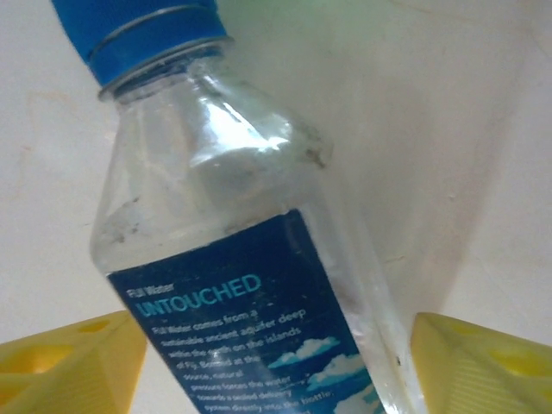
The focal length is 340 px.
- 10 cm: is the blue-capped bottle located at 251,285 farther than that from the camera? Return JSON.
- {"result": false}
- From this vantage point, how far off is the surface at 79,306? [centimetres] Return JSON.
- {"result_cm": 13}
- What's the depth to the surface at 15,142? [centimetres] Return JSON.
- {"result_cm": 11}
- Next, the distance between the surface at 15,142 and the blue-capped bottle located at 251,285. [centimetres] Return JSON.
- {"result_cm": 10}
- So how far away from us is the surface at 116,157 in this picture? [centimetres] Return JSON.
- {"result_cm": 11}
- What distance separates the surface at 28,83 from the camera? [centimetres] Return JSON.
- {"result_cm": 11}
